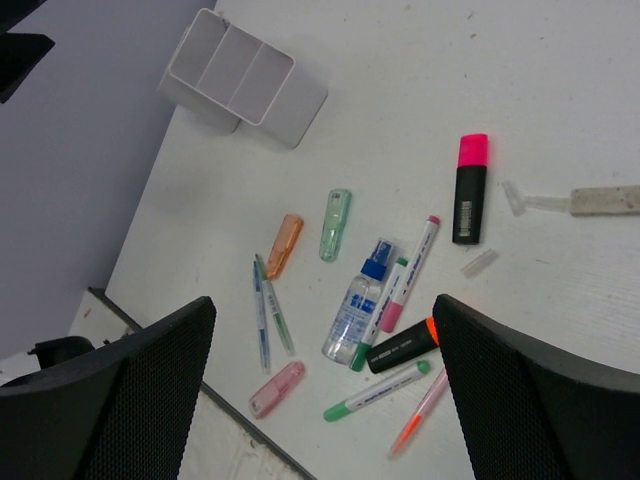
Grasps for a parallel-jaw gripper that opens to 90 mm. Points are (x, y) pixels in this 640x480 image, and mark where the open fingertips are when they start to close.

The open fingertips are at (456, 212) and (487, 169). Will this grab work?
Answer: No

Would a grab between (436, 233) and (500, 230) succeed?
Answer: No

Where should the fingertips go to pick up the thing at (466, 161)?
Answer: [[447, 192], [498, 189]]

